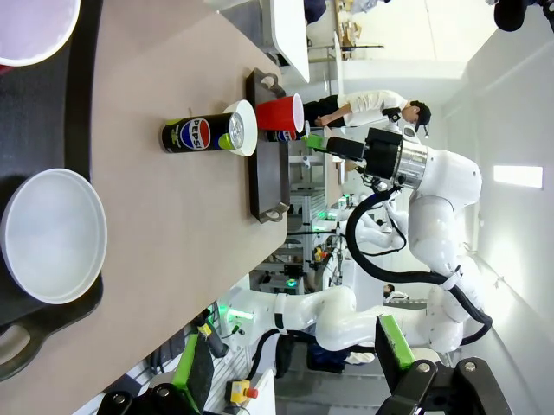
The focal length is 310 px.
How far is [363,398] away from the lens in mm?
3693

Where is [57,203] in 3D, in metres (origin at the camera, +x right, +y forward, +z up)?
(-0.205, 0.244, 0.008)

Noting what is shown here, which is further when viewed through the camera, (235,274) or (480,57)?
(480,57)

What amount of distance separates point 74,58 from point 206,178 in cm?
33.7

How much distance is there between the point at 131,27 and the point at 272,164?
2.026ft

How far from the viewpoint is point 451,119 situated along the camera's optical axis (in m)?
4.24

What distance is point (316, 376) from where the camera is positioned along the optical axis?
13.848ft

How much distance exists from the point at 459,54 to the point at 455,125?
115.6cm

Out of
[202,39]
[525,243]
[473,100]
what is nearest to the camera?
[202,39]

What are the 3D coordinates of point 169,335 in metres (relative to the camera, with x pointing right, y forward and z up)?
(-0.169, 0.450, -0.194)

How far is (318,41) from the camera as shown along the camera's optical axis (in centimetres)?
373.5

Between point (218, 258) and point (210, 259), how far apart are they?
1.23 inches

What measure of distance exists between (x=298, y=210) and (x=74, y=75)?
9.773 feet

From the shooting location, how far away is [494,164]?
10.003 feet

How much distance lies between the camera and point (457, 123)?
4.04 metres

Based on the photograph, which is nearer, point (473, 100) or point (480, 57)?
point (480, 57)

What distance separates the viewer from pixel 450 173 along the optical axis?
19.64 inches

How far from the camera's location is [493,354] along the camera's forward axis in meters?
2.70

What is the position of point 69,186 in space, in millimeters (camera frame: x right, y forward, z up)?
(-185, 237, 23)

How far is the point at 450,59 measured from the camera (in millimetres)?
3378

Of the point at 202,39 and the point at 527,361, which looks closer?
the point at 202,39

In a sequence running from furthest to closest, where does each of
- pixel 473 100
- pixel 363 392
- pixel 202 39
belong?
1. pixel 363 392
2. pixel 473 100
3. pixel 202 39

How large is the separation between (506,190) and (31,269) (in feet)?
12.46
